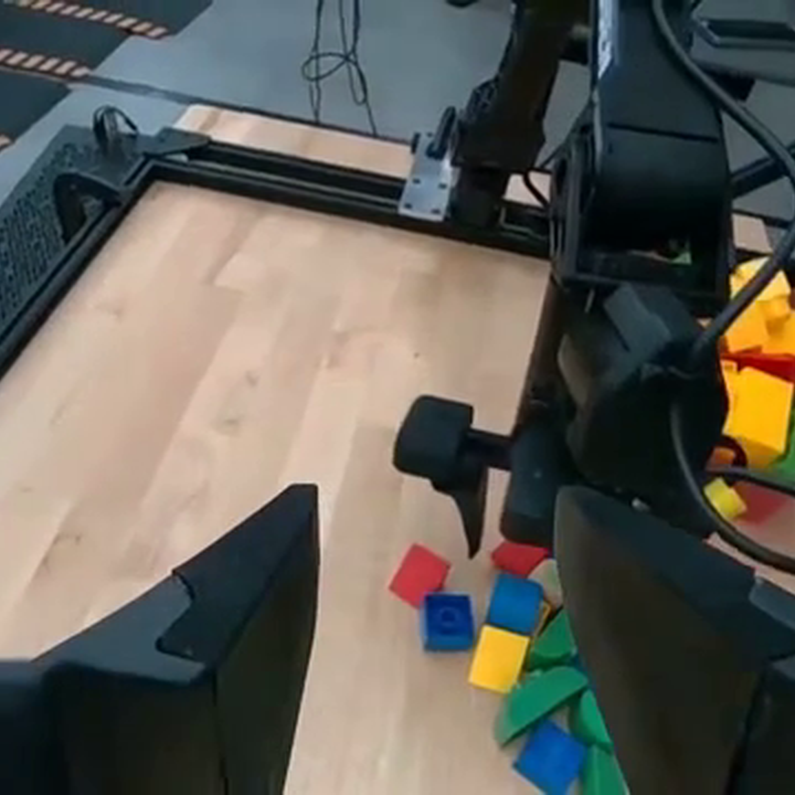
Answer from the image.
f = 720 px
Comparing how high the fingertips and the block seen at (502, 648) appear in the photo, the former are higher.
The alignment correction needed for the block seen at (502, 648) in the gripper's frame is 2.9 in right and 10.0 in down.
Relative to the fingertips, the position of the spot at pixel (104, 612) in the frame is lower.
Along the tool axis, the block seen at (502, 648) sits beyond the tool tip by 11.3 in.
